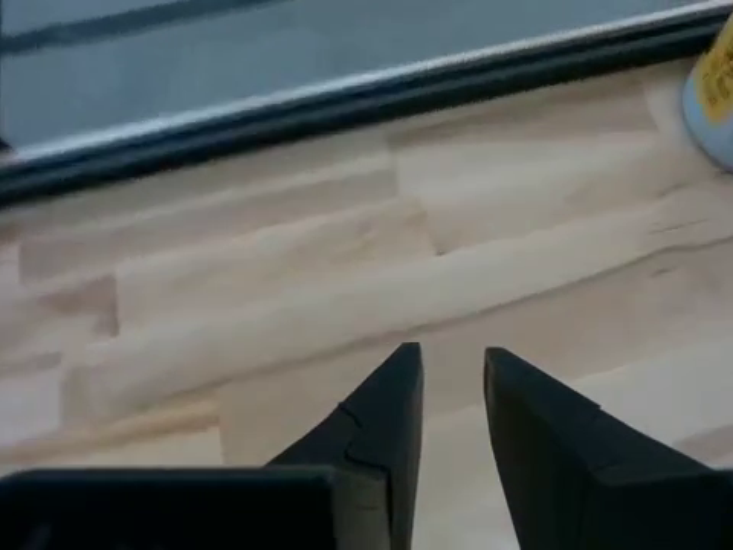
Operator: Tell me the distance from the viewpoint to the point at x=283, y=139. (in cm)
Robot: 32.0 cm
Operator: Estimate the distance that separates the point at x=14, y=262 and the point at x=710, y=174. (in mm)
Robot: 428 mm
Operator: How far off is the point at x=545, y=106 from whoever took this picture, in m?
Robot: 0.315 m
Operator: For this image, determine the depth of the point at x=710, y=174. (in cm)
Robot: 29.0 cm
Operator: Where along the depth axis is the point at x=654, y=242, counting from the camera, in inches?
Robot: 11.0 in
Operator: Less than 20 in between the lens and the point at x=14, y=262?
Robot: Yes
